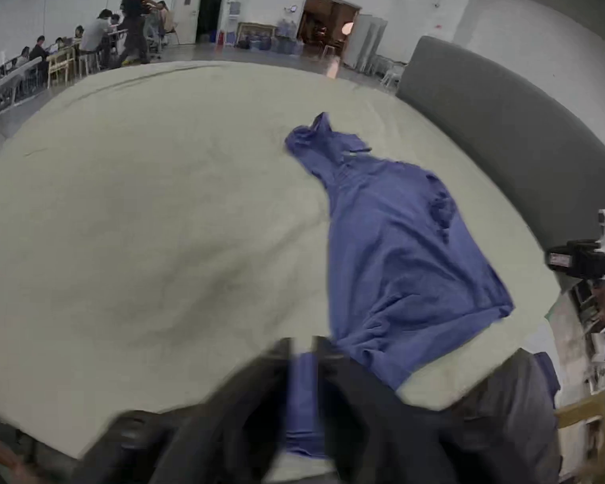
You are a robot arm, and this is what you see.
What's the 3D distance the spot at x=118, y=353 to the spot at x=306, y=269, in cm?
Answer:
The distance is about 23.2 cm.
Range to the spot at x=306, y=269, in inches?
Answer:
10.7 in, roughly.
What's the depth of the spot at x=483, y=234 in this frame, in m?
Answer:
0.447 m or so.
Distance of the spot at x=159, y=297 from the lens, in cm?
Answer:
Roughly 20.5 cm from the viewpoint.
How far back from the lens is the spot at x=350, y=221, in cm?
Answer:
Close to 32.1 cm.
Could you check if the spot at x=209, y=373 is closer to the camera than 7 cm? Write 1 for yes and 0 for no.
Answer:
0
